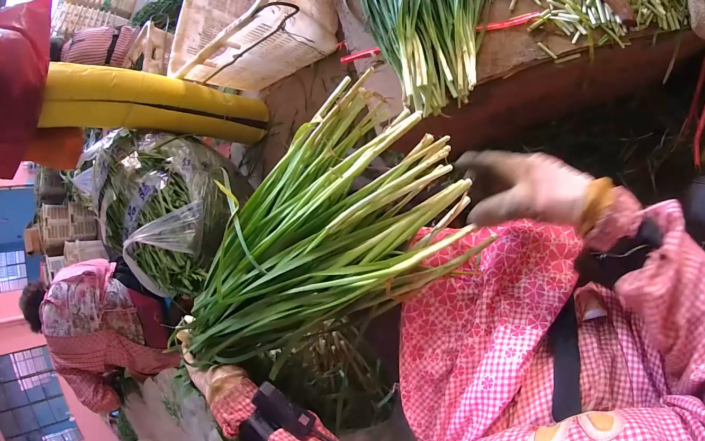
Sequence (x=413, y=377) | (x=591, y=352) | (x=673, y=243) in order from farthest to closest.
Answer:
1. (x=413, y=377)
2. (x=591, y=352)
3. (x=673, y=243)

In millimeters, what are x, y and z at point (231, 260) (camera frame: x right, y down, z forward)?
(-138, 43, 349)

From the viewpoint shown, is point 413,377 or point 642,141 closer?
point 413,377

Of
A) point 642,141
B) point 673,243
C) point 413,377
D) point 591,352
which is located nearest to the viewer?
point 673,243

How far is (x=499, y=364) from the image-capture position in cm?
25.3

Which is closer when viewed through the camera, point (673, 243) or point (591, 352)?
point (673, 243)

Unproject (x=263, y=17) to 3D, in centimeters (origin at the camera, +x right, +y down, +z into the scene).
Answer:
(-23.2, -46.2, 63.2)

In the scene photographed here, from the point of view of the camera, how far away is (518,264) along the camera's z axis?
0.319m

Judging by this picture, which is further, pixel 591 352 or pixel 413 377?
pixel 413 377

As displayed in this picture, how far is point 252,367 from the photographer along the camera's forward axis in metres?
0.390

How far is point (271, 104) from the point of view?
41.42 inches

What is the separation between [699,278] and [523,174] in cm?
18.6

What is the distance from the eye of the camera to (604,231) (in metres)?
0.203

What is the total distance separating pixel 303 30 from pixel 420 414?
853 mm

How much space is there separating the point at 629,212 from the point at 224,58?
919 mm

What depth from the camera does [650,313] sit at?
0.163 metres

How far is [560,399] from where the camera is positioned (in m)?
0.219

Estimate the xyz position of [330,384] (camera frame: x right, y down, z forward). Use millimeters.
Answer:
(-42, 241, 444)

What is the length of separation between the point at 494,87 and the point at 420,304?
12.64 inches

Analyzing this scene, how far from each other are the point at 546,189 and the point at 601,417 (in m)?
0.192

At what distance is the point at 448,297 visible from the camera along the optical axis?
0.331m

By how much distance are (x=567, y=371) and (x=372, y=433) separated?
279mm

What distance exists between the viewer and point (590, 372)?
0.220 metres
